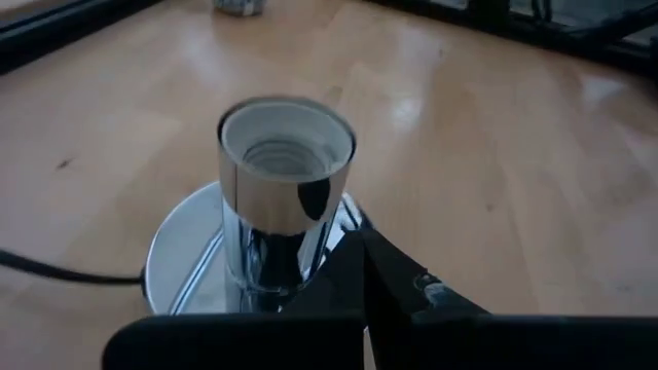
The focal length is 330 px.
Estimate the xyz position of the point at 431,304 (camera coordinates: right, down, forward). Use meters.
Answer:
(0.018, 0.022, 0.061)

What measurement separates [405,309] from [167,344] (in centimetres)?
4.1

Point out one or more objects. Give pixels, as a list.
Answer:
- socket [285,190]

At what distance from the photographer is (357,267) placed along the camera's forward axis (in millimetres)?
78

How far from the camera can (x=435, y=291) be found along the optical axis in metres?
0.067

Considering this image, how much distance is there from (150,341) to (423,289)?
0.050 m

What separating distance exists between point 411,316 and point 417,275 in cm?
1.6

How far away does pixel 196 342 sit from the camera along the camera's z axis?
0.035 m

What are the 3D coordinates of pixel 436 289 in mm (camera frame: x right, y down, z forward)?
(21, 21, 68)

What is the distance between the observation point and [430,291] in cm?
6.6

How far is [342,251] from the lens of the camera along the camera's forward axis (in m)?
0.087

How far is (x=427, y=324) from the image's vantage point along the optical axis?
0.054 metres

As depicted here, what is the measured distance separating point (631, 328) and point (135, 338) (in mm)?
54

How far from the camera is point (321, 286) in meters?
0.068

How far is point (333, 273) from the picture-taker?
7.3 centimetres
